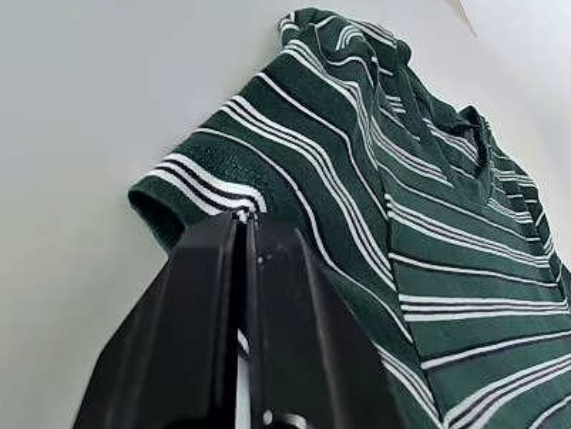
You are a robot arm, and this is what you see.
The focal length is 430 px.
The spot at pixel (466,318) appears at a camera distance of 19.6 cm.
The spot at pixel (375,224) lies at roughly 17.0 cm from the camera.
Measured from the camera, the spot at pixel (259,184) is 12.4 cm away.
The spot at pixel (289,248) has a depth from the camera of 7.7 cm.
